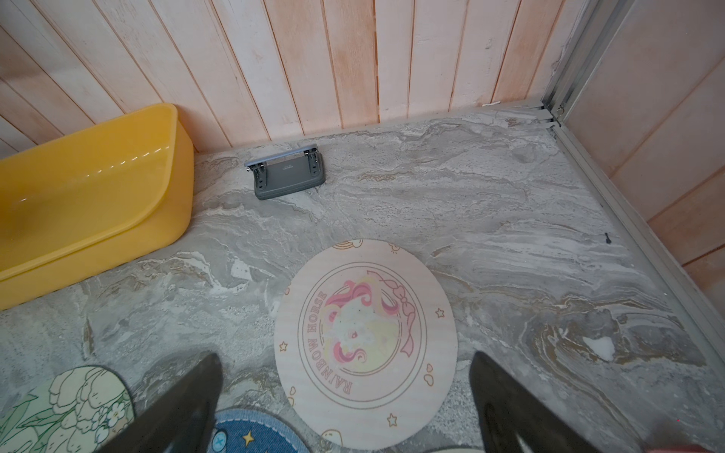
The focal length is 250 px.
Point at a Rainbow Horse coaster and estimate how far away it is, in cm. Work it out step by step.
Position in the image: (366, 343)
Opposite edges: (276, 357), (455, 331)
Span in pixels = √((455 - 276)² + (357 - 331)²) = 181 px
Actual span ≈ 17.7 cm
Distance from the camera = focal length × actual span / span in pixels = 250 × 17.7 / 181 = 24.4 cm
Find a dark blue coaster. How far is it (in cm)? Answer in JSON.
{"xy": [250, 431], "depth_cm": 22.4}
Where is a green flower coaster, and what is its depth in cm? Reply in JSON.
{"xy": [76, 411], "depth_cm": 25.8}
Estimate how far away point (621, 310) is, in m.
0.23
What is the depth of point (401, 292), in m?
0.27
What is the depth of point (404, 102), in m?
0.40
